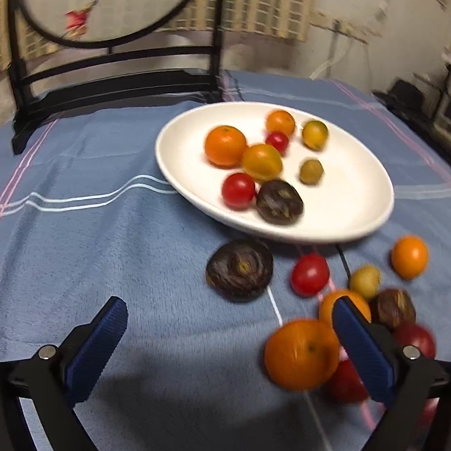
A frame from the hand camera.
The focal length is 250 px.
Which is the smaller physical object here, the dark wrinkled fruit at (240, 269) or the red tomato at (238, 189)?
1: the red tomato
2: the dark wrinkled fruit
1: the red tomato
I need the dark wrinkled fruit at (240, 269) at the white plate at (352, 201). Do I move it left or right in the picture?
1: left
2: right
2: right
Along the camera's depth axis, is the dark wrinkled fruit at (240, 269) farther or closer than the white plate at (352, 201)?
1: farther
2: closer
2: closer
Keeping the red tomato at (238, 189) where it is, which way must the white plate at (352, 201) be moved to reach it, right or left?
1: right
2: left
2: left
